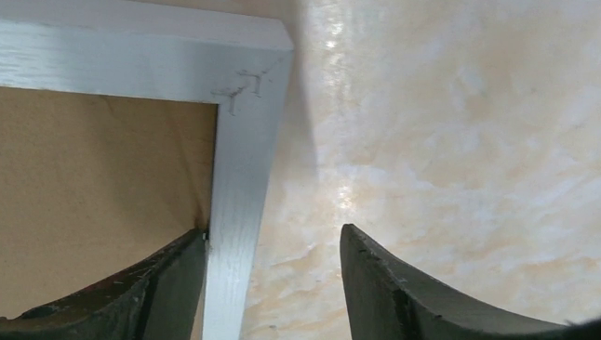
closer to camera (point (145, 247) vs point (474, 312)) = Point (474, 312).
measured depth of point (130, 141) = 0.13 m.
nearer the camera, point (217, 289) or point (434, 6) = Point (434, 6).
point (8, 300) camera depth = 0.16 m.
true distance point (260, 84) to point (145, 247) = 0.08 m.
distance camera to point (260, 84) = 0.12 m.
straight-line distance point (217, 289) to point (130, 141) = 0.08 m.
